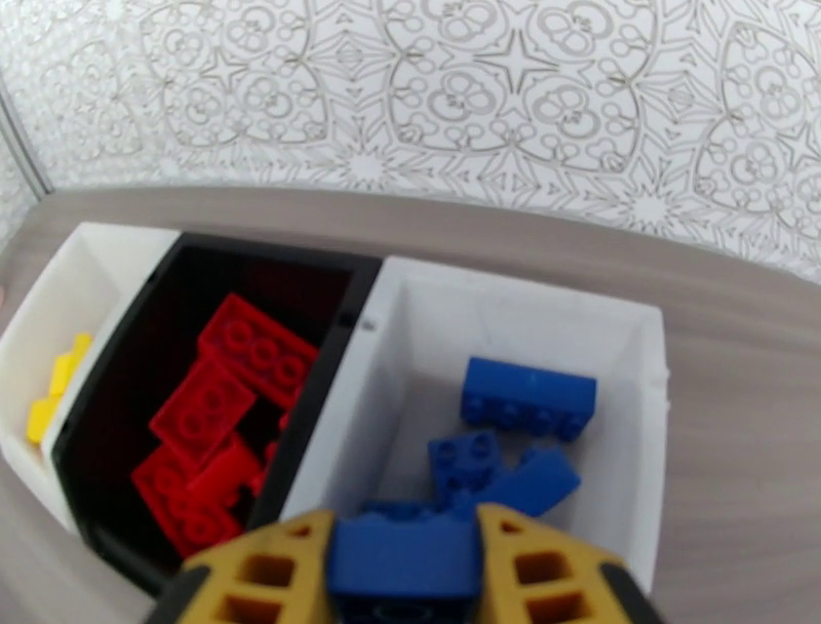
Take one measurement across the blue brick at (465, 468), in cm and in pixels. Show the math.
Real span ≈ 3.0 cm
Opposite edges: (433, 475), (501, 461)
Span in pixels = √((501 − 433)² + (475 − 461)²) = 69 px
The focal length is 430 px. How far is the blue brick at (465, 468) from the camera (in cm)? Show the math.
Depth = focal length × real span ÷ span in pixels = 430 × 3.0 ÷ 69 = 18.7 cm
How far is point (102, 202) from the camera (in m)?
0.401
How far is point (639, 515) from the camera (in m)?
0.109
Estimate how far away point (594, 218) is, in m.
0.329
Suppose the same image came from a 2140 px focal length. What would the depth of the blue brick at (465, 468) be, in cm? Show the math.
Depth = focal length × real span ÷ span in pixels = 2140 × 3.0 ÷ 69 = 93.0 cm
